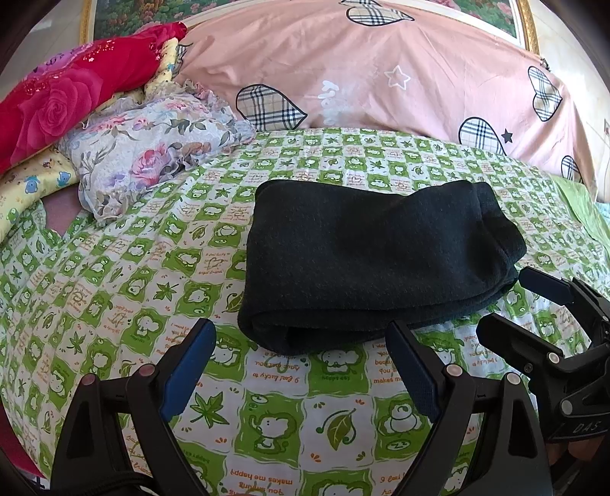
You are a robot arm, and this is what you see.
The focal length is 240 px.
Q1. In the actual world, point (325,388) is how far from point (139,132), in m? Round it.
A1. 0.50 m

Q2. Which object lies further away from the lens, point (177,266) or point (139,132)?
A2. point (139,132)

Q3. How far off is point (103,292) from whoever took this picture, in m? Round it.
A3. 0.19 m

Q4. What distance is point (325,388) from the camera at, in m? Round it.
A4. 0.13 m

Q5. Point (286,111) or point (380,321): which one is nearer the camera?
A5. point (380,321)

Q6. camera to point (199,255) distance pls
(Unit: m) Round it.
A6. 0.24 m

